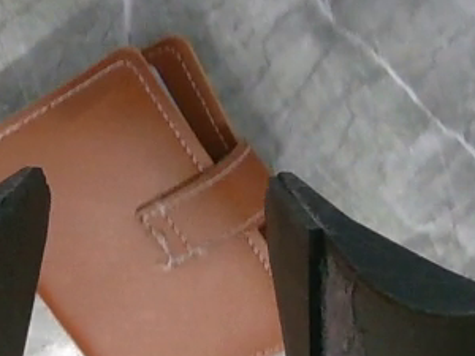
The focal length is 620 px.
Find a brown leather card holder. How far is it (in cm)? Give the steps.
Position in the image: (155, 269)
Endpoints: (43, 297), (259, 162)
Apparent span = sqrt((259 - 43)**2 + (297 - 162)**2) = 255 px
Actual span ~ 7.8 cm
Depth = focal length * actual span / apparent span = 620 * 7.8 / 255 = 19.0 cm
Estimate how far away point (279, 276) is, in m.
0.125
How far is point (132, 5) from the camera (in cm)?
18.2
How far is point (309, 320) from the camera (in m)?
0.098
